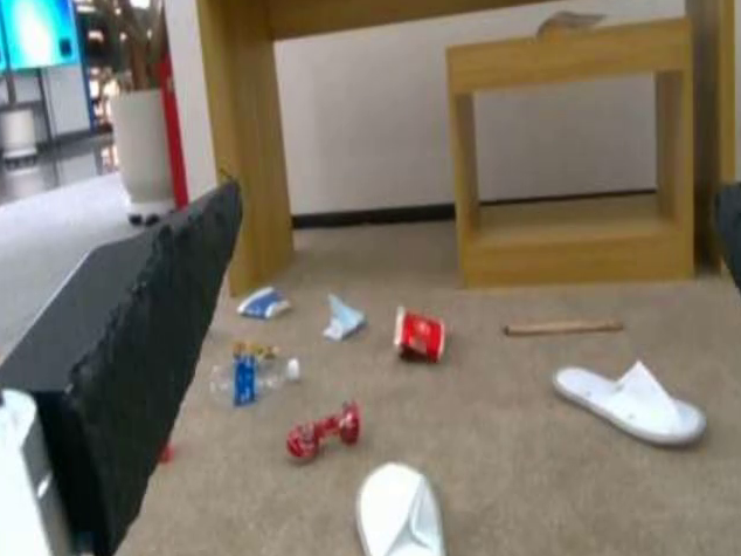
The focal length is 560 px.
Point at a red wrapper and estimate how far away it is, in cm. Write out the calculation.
Location: (421, 336)
Edge pixels: (395, 331), (445, 338)
Apparent size = √((445 - 395)² + (338 - 331)²) = 50 px
Real size ≈ 10.6 cm
Distance = focal length · real size / apparent size = 560 · 10.6 / 50 = 118.7 cm
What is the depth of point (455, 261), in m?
1.699
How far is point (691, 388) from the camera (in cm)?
97.1
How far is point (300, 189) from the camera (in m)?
2.255
